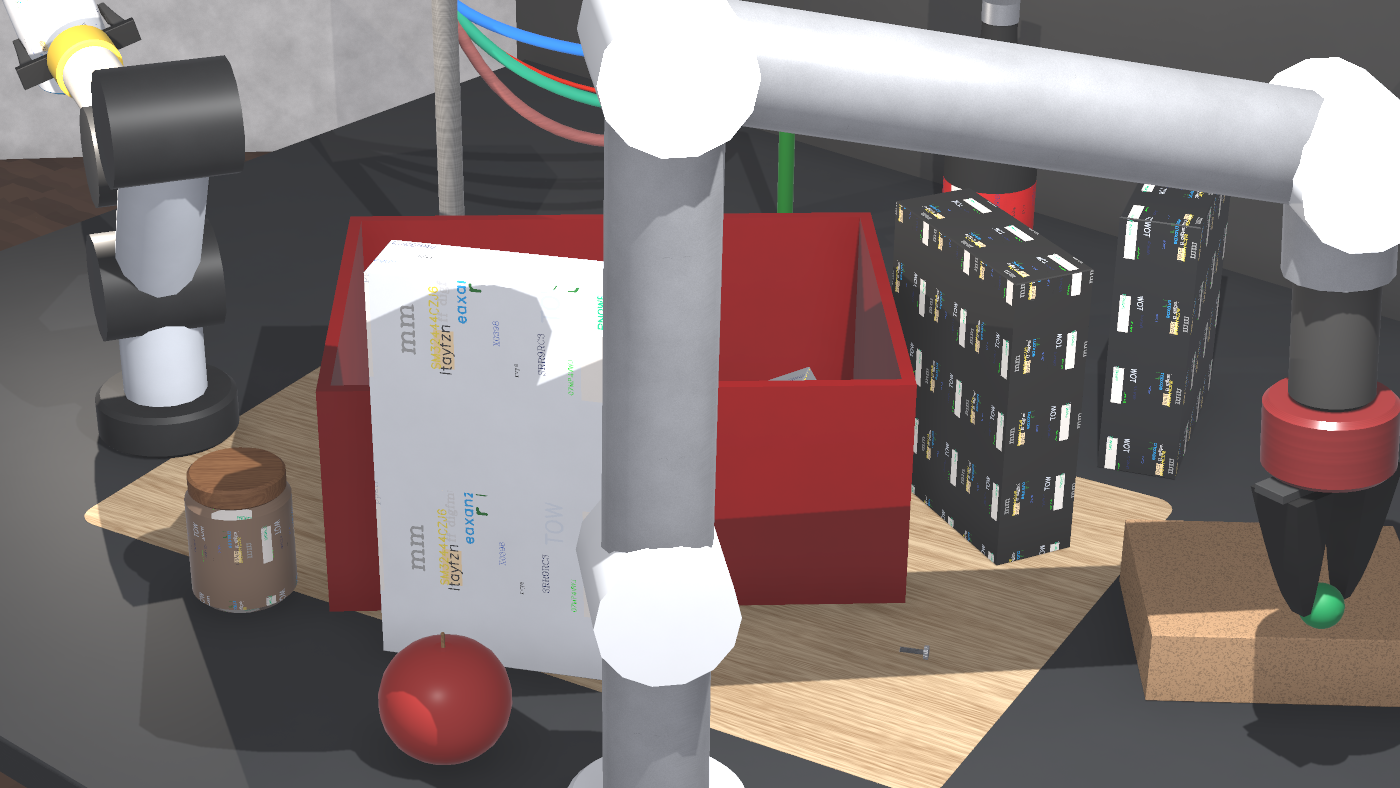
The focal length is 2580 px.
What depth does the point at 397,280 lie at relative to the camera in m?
1.610

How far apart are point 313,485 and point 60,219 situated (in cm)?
272.2

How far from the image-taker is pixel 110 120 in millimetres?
1739

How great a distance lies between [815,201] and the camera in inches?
96.76

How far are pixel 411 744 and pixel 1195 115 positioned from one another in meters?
0.612

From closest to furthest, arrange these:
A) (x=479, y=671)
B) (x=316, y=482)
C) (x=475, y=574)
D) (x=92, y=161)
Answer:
1. (x=479, y=671)
2. (x=475, y=574)
3. (x=316, y=482)
4. (x=92, y=161)

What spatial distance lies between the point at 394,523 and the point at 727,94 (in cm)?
50.7

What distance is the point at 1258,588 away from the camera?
172.4 cm

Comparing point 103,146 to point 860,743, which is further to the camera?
point 103,146

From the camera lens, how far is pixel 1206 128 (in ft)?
4.515

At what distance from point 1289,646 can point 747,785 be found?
368 mm

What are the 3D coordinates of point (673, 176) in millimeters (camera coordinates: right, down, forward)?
(-14, -112, 1326)

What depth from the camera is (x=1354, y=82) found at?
4.653 ft

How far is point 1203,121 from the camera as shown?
4.511 feet

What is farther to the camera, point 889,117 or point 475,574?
point 475,574

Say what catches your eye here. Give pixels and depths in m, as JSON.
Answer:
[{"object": "jar", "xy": [240, 530], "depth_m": 1.744}]

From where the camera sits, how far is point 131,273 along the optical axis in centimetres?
191.2

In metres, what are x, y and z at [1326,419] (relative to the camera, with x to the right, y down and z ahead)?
(0.356, 0.014, 1.465)
